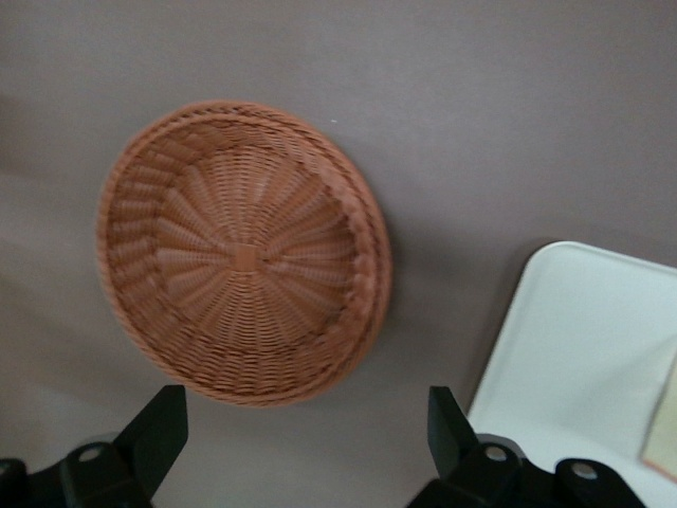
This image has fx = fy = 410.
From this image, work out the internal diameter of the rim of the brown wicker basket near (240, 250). Approximately 10.8 inches.
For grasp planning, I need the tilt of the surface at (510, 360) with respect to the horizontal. Approximately 4°.
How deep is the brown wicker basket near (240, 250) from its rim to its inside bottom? Approximately 1.9 inches.
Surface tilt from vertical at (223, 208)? Approximately 89°.
